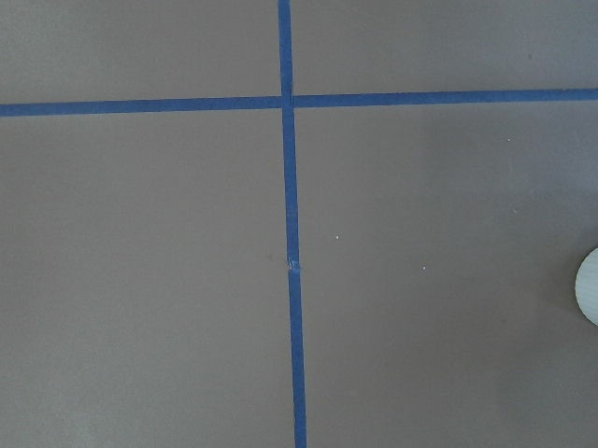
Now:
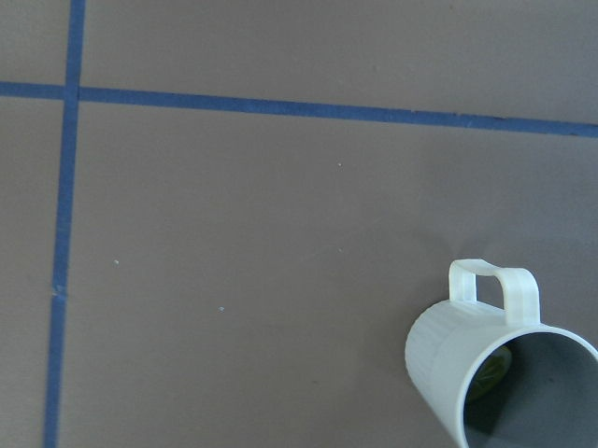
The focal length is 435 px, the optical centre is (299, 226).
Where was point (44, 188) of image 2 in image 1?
[273, 182]
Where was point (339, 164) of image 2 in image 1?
[508, 139]
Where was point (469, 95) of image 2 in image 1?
out of view
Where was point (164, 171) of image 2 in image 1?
[368, 159]
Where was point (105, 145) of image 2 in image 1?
[318, 142]
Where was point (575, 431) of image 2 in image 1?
out of view
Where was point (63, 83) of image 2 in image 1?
[279, 94]
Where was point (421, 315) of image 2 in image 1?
[586, 258]
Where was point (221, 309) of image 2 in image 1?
[423, 268]
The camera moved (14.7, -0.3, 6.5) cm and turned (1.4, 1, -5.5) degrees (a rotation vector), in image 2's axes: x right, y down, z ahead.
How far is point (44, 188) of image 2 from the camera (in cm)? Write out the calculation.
Match in image 1: (273, 182)
Lens distortion: small
With the camera's turn undone = (273, 182) rotated by (-1.4, -1, 5.5) degrees = (269, 190)
Disparity in x = 269 - 44 = 225 px
Pixels from centre = 269 - 299 = -30 px
Depth = (focal length * move right - pixels from centre * move ahead) / disparity = (435 * 14.7 - (-30) * 6.5) / 225 = (6394.5 - (-195)) / 225 = 6589.5 / 225 = 29.3 cm
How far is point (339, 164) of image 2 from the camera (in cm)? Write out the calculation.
Match in image 1: (508, 139)
Lens distortion: small
With the camera's turn undone = (508, 139) rotated by (-1.4, -1, 5.5) degrees = (505, 170)
Disparity in x = 505 - 339 = 166 px
Pixels from centre = 505 - 299 = 206 px
Depth = (focal length * move right - pixels from centre * move ahead) / disparity = (435 * 14.7 - 206 * 6.5) / 166 = (6394.5 - 1339) / 166 = 5055.5 / 166 = 30.5 cm
